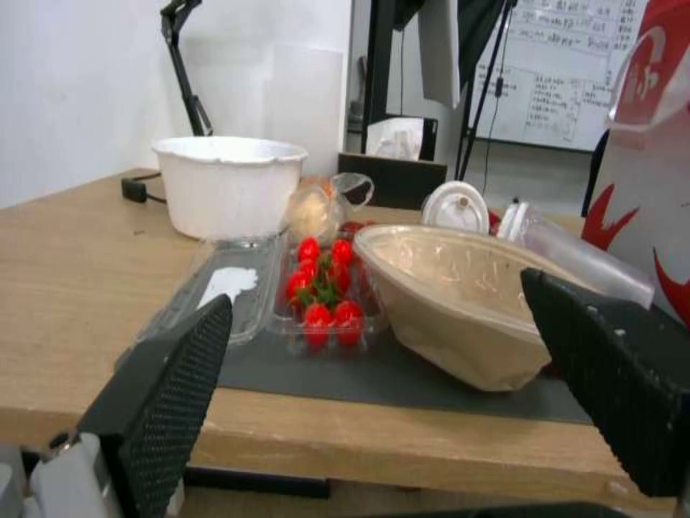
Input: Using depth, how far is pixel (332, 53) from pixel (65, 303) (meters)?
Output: Around 0.586 meters.
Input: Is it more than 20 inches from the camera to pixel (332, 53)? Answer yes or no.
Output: Yes.
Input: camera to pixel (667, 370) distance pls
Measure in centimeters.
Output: Around 6.9 centimeters.
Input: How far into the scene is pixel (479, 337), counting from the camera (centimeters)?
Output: Around 23.4 centimeters.
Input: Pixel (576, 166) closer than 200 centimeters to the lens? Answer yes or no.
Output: No.
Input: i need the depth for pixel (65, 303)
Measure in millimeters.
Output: Around 324 millimeters.
